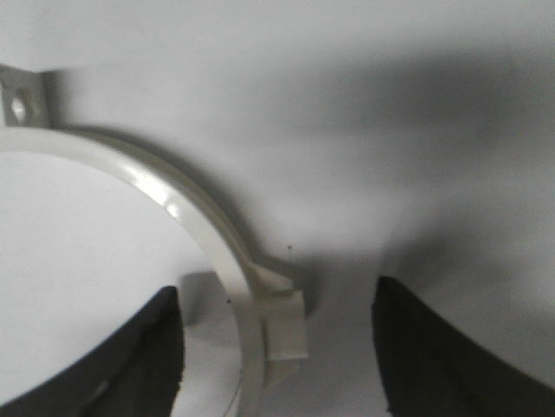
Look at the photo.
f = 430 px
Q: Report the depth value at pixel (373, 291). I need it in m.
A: Around 0.135 m.
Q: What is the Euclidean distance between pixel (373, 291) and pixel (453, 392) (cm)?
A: Around 7.0 cm, point to point.
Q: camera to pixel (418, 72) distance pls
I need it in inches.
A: Somewhere near 5.0 in.
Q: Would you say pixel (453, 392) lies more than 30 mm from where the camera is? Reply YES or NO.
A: YES
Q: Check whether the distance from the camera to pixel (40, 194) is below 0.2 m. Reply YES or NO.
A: YES
